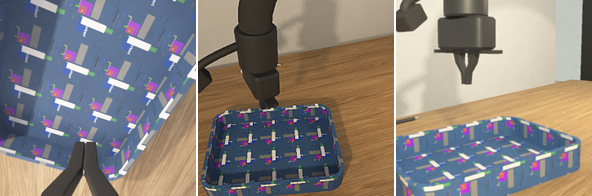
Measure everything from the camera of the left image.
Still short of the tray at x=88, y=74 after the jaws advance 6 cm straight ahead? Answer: Yes
